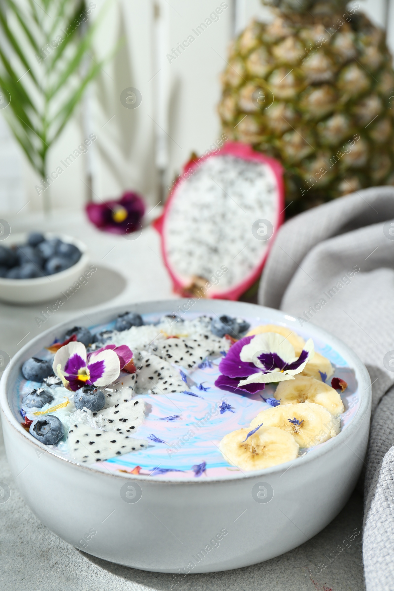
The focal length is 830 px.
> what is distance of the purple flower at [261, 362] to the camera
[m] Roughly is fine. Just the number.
0.36
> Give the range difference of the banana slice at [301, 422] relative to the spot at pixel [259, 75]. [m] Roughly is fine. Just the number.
-0.20
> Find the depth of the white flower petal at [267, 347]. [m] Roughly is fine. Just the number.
0.36
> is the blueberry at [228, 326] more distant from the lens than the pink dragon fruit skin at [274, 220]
no
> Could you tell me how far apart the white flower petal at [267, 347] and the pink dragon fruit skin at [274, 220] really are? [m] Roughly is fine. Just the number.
0.16
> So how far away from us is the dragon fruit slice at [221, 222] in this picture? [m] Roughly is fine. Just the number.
0.52
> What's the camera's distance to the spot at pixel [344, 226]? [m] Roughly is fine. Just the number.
0.50
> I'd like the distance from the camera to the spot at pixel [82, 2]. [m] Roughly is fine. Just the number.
0.65
